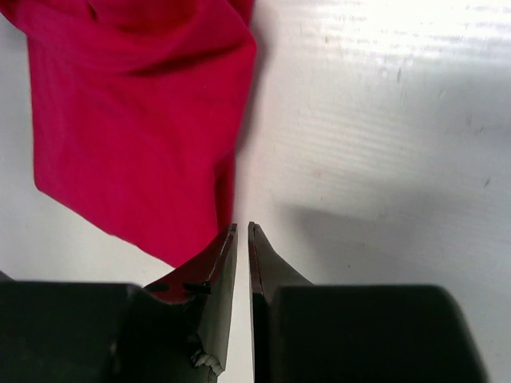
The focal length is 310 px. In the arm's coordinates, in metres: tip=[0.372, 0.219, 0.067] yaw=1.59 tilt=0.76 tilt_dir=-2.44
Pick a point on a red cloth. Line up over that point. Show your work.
Red cloth: at (140, 81)
Spot straight below the gripper: (287, 201)
Gap right in the picture: about -0.095 m
Gap up in the picture: about 0.069 m
Picture right, in the arm's axes = (cos(yaw), sin(yaw)) = (cos(1.59), sin(1.59)) = (-0.019, 1.000)
Picture up, in the arm's axes = (-sin(yaw), cos(yaw)) = (-1.000, -0.019)
Move = gap right * picture right + gap up * picture up = -0.095 * (-0.019, 1.000) + 0.069 * (-1.000, -0.019) = (-0.067, -0.096) m
Goal = tip + move = (0.372, 0.219) + (-0.067, -0.096) = (0.305, 0.123) m
Distance to move = sqrt((-0.067)^2 + (-0.096)^2) = 0.117 m
Lined up before the move (within 0.02 m)? 0.117 >= 0.02, so no
